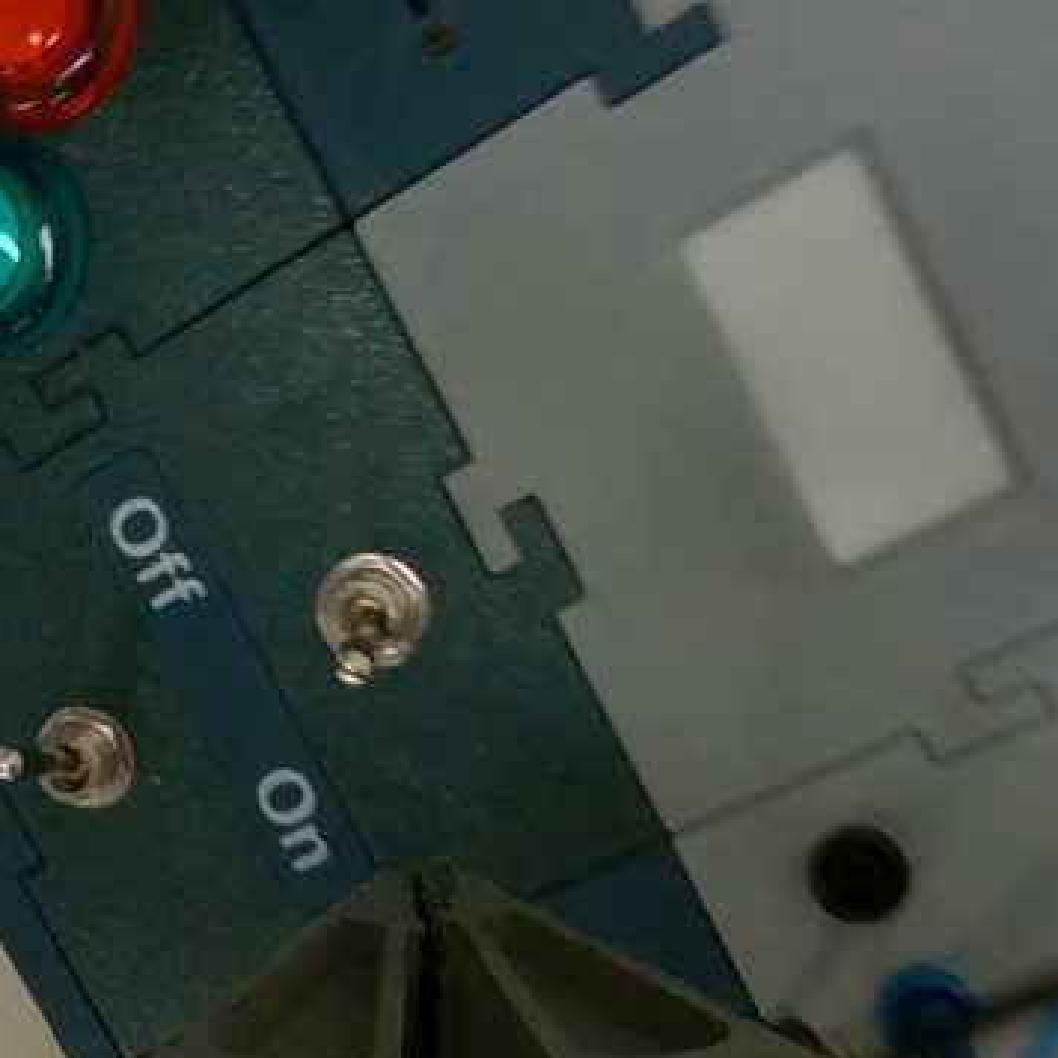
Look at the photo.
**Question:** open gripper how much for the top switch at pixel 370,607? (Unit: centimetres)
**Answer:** Approximately 1.7 centimeters.

